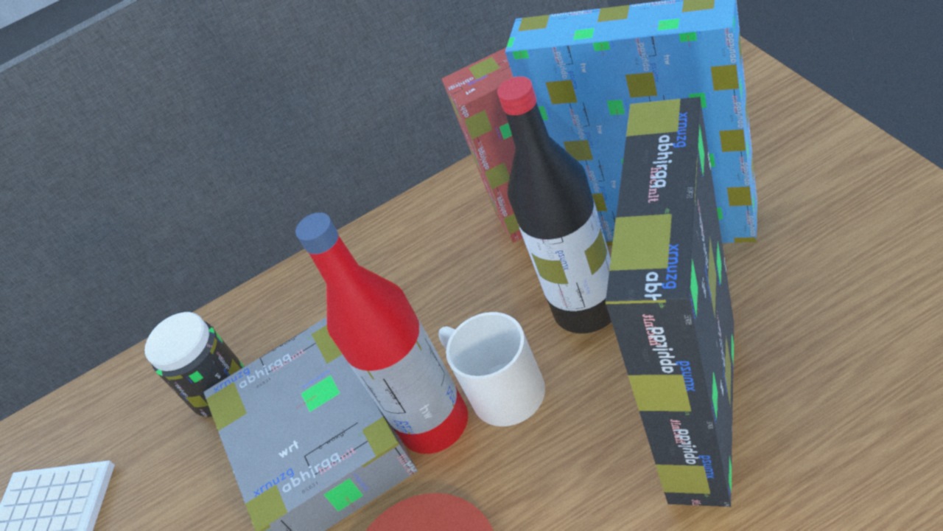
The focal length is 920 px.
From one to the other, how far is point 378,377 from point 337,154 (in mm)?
780

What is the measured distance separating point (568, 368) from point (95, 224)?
0.854 m

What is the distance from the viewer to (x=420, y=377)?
2.784 feet

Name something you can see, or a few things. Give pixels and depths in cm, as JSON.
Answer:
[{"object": "box", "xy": [639, 67], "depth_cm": 83.7}, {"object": "jar", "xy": [190, 358], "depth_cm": 97.7}]

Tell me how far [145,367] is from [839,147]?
860 millimetres

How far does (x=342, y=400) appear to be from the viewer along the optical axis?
93.2 centimetres

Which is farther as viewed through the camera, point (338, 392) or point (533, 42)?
point (338, 392)

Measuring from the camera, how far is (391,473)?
90.1 cm

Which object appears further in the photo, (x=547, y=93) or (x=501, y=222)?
(x=501, y=222)

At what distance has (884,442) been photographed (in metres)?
0.798

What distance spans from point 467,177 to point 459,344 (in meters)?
0.331

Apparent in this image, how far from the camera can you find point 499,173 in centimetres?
101.0

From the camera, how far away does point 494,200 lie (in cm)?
104.9

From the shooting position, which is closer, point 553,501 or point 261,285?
point 553,501

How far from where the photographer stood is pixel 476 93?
37.10 inches

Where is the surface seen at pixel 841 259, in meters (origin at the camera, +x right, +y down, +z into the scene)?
(0.376, -0.006, 0.934)

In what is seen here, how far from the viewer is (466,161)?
1.209 meters

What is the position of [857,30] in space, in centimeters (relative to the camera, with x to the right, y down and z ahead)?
(91.5, -55.7, 218.5)
